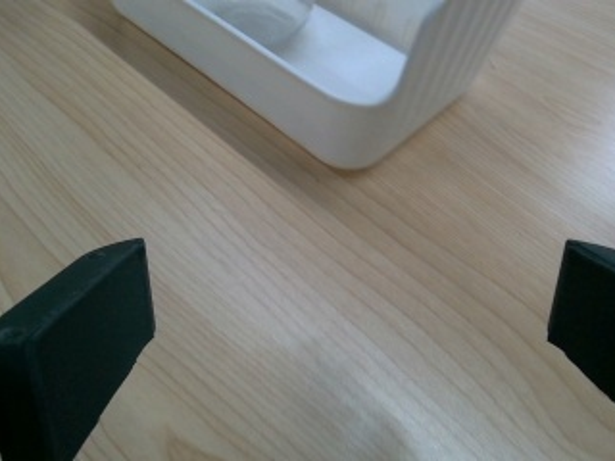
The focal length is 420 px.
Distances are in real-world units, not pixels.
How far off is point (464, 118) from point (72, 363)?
23.6 cm

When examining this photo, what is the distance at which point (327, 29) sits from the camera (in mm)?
281

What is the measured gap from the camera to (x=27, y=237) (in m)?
0.177

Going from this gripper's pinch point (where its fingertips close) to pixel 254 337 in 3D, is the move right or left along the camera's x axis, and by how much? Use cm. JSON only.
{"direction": "left", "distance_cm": 3.0}

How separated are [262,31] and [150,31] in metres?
0.072

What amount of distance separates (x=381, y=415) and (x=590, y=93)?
0.253 meters

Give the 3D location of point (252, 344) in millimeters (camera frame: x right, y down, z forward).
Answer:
(-20, 43, 157)

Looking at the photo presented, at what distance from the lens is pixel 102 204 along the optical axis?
189 millimetres

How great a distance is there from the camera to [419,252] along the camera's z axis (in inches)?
7.32

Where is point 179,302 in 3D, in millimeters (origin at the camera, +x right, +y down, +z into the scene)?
(-50, 28, 164)

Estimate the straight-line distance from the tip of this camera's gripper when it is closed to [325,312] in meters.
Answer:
0.060

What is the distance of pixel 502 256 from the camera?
0.188 m

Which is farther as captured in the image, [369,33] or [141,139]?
[369,33]

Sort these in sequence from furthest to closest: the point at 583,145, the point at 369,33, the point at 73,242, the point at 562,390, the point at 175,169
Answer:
the point at 369,33 → the point at 583,145 → the point at 175,169 → the point at 73,242 → the point at 562,390

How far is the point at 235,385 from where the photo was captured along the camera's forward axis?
5.82 inches

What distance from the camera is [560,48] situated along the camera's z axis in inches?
11.66

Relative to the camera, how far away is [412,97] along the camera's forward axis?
0.184m

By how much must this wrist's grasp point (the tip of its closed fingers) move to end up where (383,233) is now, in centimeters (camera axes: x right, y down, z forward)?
(2.4, -0.5, 7.8)

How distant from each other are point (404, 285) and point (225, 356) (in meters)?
0.078

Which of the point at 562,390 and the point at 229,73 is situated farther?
the point at 229,73

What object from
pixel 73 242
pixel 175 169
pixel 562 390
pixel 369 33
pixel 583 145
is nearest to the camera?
pixel 562 390

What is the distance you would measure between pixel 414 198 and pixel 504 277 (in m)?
0.055

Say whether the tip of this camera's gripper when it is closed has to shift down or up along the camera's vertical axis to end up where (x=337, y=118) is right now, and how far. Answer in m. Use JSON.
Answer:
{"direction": "up", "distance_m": 0.054}

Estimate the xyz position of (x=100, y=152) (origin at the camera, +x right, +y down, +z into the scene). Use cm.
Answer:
(-10.3, -3.9, 20.8)

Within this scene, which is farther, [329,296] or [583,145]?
[583,145]

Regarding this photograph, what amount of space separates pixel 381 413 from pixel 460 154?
0.144 meters

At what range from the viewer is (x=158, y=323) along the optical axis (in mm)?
159
